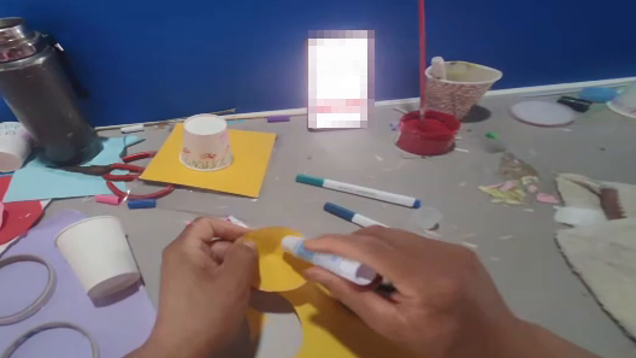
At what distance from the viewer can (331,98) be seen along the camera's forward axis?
499 mm

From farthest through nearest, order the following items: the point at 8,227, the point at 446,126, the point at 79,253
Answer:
1. the point at 446,126
2. the point at 8,227
3. the point at 79,253

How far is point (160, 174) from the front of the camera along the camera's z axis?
1.467ft

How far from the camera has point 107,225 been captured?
33.7cm

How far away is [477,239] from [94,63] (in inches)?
23.07

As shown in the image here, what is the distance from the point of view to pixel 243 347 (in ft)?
1.053

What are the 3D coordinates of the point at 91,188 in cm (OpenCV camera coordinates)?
(-27.5, 2.1, 42.4)

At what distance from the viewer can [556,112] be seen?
0.607 m

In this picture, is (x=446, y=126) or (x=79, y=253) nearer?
(x=79, y=253)

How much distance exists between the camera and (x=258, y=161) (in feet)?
1.606

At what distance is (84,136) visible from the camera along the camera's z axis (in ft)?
1.432

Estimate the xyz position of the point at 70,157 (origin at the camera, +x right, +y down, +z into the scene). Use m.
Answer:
(-0.328, -0.033, 0.449)

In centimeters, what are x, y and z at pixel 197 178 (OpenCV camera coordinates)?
(-14.3, 0.2, 45.2)

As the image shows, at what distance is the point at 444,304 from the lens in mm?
248

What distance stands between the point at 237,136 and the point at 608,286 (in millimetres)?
390

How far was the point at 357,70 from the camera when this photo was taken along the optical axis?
1.680ft

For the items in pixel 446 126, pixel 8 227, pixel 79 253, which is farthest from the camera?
pixel 446 126

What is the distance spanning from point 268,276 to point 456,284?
0.136 meters

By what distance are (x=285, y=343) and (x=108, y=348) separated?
14.4 centimetres

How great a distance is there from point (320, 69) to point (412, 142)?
0.163 meters

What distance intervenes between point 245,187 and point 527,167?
31.5 cm

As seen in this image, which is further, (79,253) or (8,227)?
(8,227)
